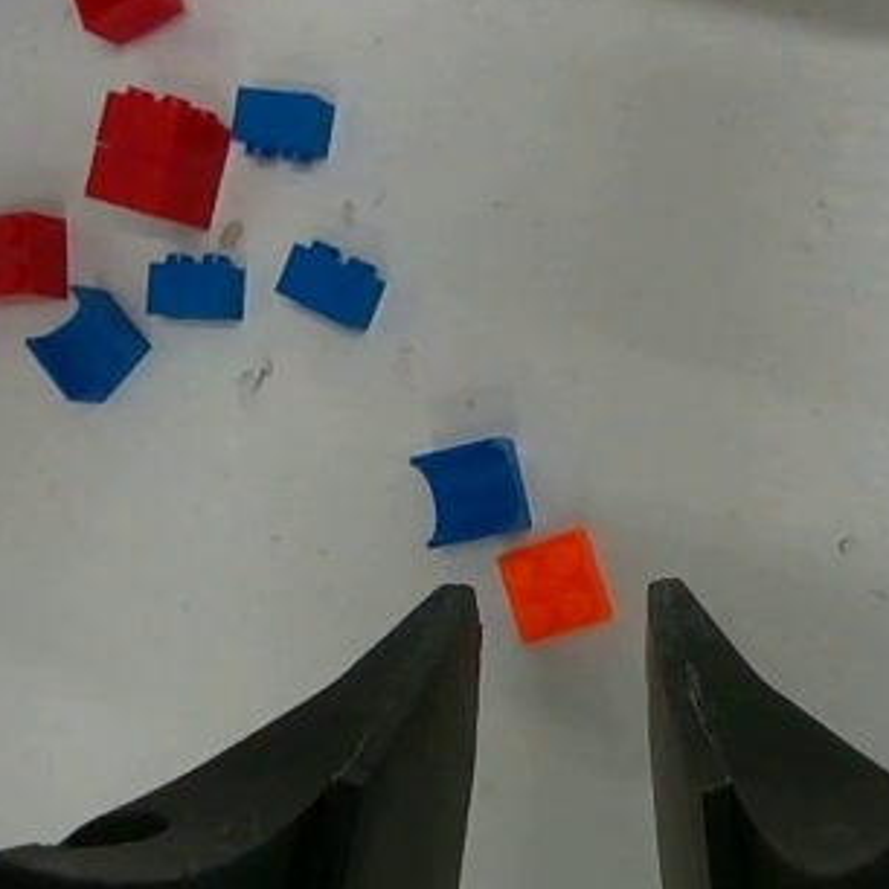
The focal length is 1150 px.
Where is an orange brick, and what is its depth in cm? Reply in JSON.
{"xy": [553, 582], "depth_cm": 19.1}
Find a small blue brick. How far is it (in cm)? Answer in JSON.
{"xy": [341, 289], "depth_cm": 19.8}
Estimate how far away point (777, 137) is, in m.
0.18
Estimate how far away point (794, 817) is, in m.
0.07
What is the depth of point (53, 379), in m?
0.21
